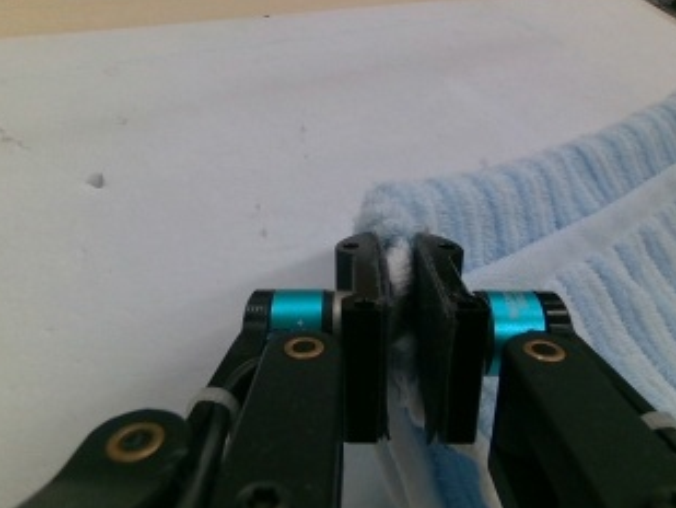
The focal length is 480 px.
Input: am i right that the surface at (587, 33) is further from camera than the surface at (405, 95)
True or false?
Output: True.
Input: Please report the distance between the lens and the surface at (453, 88).
Output: 261mm.
Input: How far back from the lens is the surface at (405, 401)?
Output: 92mm.
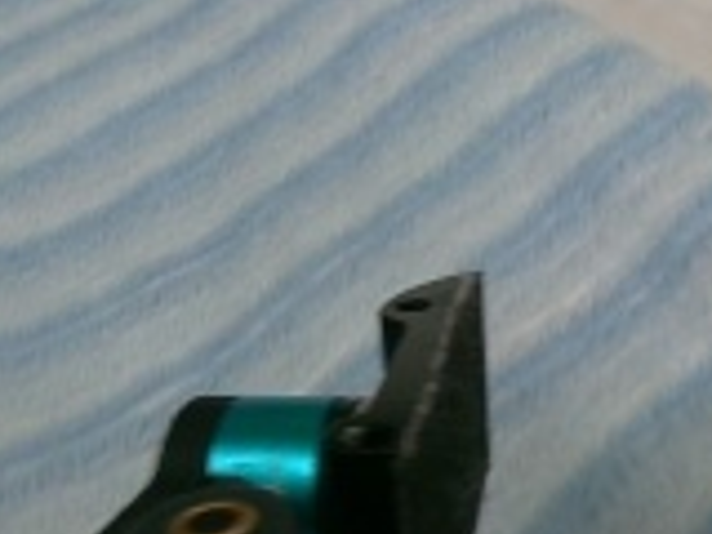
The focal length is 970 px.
Input: am i right that the surface at (344, 202) is further from camera than the surface at (598, 291)
True or false?
Output: True.
Input: Please report the distance between the lens and the surface at (611, 189).
Output: 169mm.
Input: How far back from the lens is the surface at (24, 28)?
Output: 243mm.
